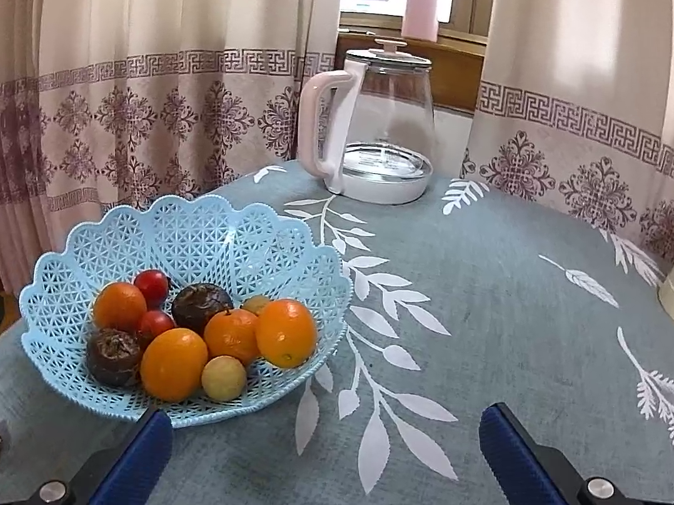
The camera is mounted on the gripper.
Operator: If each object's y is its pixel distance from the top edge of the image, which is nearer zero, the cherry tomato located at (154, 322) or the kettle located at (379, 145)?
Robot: the kettle
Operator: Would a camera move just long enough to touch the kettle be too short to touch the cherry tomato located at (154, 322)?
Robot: no
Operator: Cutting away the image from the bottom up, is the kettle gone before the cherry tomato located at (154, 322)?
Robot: no
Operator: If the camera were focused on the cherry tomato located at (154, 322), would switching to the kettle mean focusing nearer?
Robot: no
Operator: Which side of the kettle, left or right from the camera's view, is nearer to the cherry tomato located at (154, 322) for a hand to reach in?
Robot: left
